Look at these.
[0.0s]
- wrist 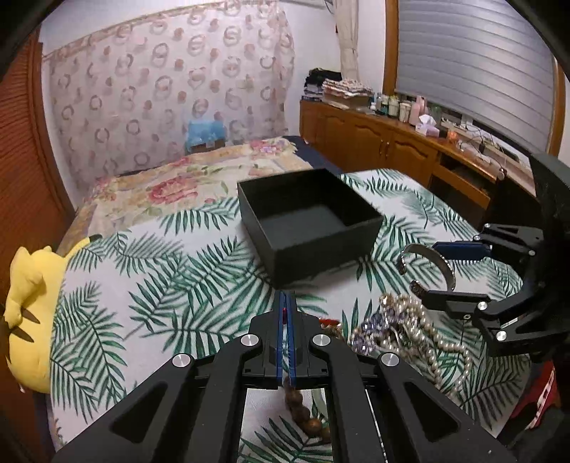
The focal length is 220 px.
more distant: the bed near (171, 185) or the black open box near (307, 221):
The bed.
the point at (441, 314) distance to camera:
0.190 m.
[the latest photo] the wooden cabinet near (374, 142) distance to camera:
1.338 m.
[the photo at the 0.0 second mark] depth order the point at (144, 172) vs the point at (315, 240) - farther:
The point at (144, 172).
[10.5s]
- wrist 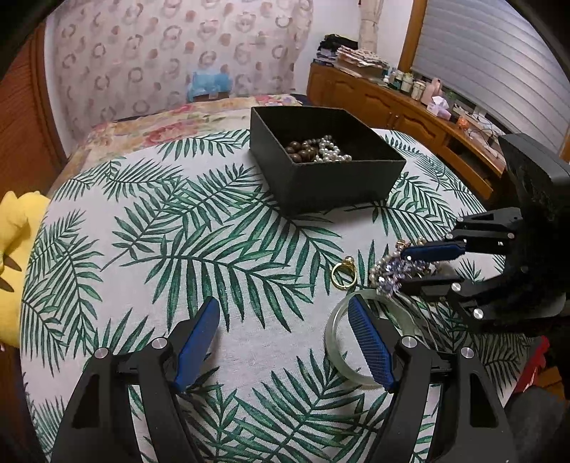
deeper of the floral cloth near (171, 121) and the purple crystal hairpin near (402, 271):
The floral cloth.
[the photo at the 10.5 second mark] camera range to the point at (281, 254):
0.172 m.
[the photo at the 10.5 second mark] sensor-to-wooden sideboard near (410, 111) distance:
1.012 m.
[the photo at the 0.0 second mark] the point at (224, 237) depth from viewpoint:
0.273 m.
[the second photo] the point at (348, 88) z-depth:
1.380 m.
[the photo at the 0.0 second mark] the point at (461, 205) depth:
1.064 m.
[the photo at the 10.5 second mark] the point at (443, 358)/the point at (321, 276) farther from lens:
The point at (321, 276).
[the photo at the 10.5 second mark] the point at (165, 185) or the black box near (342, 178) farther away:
The point at (165, 185).
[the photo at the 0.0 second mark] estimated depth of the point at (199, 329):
0.182 m.
